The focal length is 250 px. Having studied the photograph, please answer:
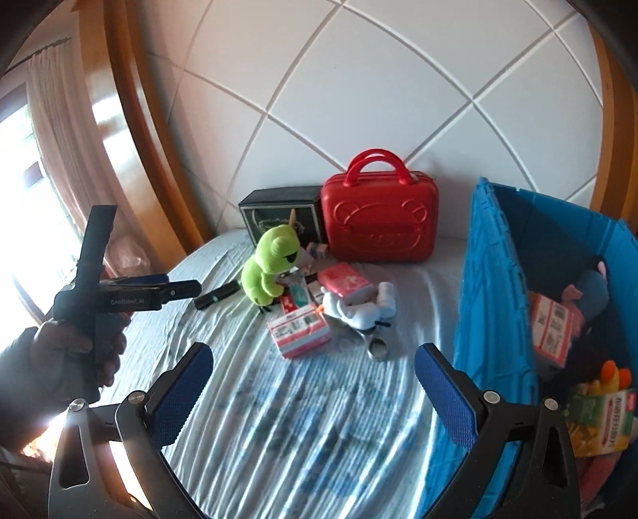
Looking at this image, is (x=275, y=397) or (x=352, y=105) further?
(x=352, y=105)

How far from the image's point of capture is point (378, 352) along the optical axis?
48.4 centimetres

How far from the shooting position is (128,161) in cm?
78.1

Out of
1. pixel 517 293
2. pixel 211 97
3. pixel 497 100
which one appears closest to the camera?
pixel 517 293

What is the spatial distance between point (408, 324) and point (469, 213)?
0.425 m

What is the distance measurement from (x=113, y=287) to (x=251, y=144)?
30.20 inches

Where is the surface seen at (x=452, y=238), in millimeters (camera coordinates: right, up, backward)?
(437, 114, -719)

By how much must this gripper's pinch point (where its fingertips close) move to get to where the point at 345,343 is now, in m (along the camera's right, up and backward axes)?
(0.057, -0.116, -0.389)

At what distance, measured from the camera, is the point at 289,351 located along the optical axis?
502mm

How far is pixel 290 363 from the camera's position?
50.3cm

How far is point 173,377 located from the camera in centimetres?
7.8

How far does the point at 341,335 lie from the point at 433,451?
12.56 inches

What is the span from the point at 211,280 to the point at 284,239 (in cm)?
36.5

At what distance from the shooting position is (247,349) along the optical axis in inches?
21.45

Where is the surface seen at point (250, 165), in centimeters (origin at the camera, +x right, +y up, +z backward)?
(-24.9, 39.7, -83.3)

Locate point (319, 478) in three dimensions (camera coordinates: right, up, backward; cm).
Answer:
(0.3, -34.5, -31.1)

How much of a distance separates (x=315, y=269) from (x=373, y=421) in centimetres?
44.1

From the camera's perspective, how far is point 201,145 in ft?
2.735

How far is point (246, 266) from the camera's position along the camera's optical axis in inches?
25.38

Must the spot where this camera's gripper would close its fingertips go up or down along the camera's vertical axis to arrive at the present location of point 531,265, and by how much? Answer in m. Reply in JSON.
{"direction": "up", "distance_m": 0.054}

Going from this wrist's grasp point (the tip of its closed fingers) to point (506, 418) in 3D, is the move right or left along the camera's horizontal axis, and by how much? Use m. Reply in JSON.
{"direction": "right", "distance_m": 0.061}

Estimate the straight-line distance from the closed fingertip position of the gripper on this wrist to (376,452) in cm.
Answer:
35.2

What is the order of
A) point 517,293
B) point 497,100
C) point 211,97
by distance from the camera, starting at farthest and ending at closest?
point 211,97, point 497,100, point 517,293

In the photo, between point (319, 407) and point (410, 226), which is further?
point (410, 226)

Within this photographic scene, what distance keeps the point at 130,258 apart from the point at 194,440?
138.6 centimetres

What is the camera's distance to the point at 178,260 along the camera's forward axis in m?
1.143

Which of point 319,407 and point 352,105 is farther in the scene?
point 352,105
